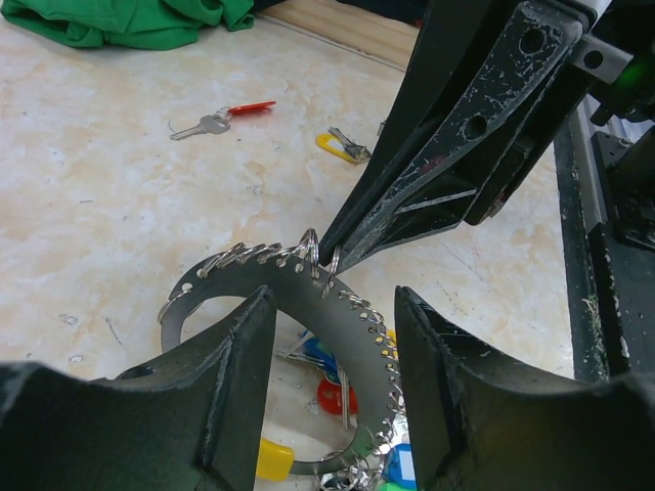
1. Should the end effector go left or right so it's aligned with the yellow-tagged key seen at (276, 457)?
Left
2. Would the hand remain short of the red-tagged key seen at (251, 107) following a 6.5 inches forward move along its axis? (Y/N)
Y
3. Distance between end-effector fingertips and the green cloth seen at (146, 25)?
37.5 centimeters
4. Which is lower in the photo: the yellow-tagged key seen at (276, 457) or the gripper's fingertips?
The yellow-tagged key seen at (276, 457)
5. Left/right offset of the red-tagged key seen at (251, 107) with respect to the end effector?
7.9 centimeters left
